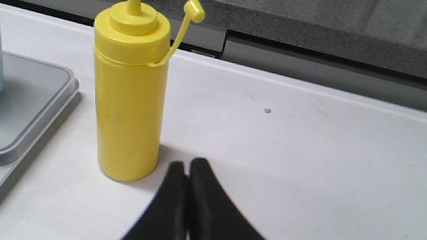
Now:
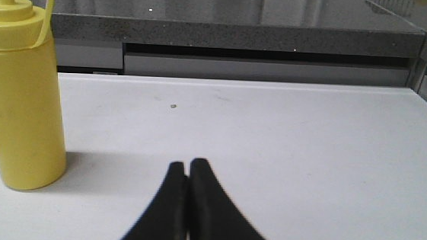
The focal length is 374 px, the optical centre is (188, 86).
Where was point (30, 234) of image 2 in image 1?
[118, 231]
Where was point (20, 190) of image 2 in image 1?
[114, 179]
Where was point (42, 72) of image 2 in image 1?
[154, 87]
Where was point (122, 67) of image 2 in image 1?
[221, 50]
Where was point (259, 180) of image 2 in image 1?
[348, 229]
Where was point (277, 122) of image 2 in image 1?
[380, 157]
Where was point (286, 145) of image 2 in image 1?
[386, 190]
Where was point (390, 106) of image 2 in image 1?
out of view
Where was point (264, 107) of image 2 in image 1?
[368, 134]
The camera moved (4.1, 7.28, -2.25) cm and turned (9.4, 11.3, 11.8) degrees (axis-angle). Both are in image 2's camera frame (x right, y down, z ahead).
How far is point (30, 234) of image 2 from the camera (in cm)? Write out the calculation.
Match in image 1: (118, 231)
Lens distortion: small
Corrected for the turn = (118, 231) rotated by (-9.4, -11.3, -11.8) degrees = (72, 339)
Parallax in y = 339 − 234 = 105 px
Pixels from centre = 339 − 86 = 253 px
Depth = (focal length × move down − pixels from centre × move ahead) ÷ parallax = (374 × 7.28 − 253 × (-2.25)) ÷ 105 = (2722.72 − (-569.25)) ÷ 105 = 3291.97 ÷ 105 = 31.4 cm
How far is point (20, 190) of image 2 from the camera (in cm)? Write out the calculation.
Match in image 1: (114, 179)
Lens distortion: small
Corrected for the turn = (114, 179) rotated by (-9.4, -11.3, -11.8) degrees = (57, 278)
Parallax in y = 278 − 190 = 88 px
Pixels from centre = 278 − 86 = 192 px
Depth = (focal length × move down − pixels from centre × move ahead) ÷ parallax = (374 × 7.28 − 192 × (-2.25)) ÷ 88 = (2722.72 − (-432)) ÷ 88 = 3154.72 ÷ 88 = 35.8 cm
